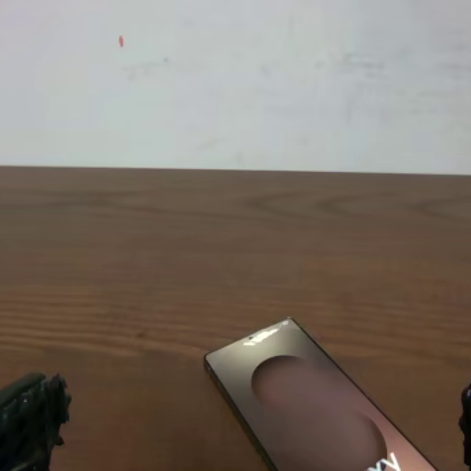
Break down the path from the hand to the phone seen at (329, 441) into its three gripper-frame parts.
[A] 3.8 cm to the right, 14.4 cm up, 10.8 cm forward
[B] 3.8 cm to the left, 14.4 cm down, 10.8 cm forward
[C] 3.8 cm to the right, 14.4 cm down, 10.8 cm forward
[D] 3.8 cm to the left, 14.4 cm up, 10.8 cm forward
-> C
